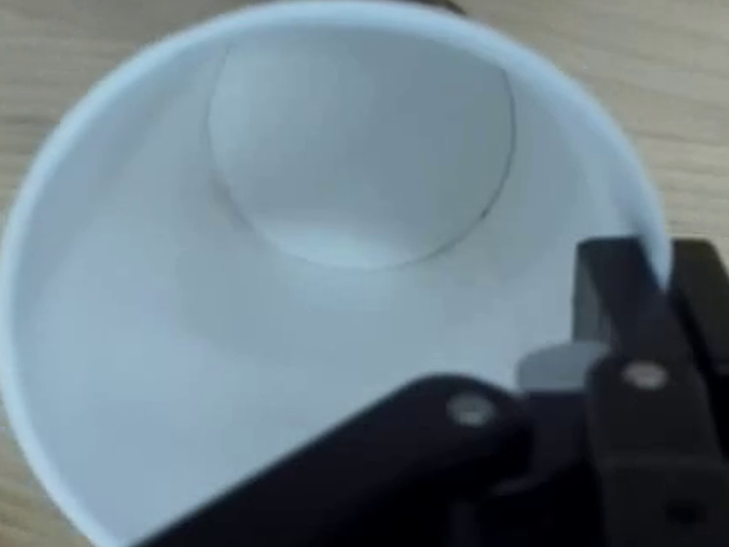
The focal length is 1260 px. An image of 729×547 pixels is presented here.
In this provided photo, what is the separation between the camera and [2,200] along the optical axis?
276 millimetres

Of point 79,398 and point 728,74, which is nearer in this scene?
point 79,398

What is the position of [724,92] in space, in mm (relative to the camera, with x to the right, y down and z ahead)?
(74, -37, 254)

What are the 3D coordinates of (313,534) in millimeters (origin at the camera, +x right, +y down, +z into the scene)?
(-4, 21, 103)

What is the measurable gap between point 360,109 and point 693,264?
0.329ft

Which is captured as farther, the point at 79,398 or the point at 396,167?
the point at 396,167

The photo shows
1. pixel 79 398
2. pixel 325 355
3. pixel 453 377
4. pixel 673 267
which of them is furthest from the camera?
pixel 325 355

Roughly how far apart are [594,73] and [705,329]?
0.124 metres

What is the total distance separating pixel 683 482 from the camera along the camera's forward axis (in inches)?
4.02

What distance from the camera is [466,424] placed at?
11.8 centimetres

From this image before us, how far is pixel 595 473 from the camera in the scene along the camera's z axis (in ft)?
0.344

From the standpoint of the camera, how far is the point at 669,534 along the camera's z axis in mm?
96

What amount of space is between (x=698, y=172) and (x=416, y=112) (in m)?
0.064

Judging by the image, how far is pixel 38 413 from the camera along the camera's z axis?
168 millimetres

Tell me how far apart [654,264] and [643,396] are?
35mm

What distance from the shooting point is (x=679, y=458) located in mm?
107

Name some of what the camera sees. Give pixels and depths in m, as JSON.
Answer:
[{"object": "cup", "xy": [126, 329], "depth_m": 0.198}]

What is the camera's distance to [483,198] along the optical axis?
249 millimetres
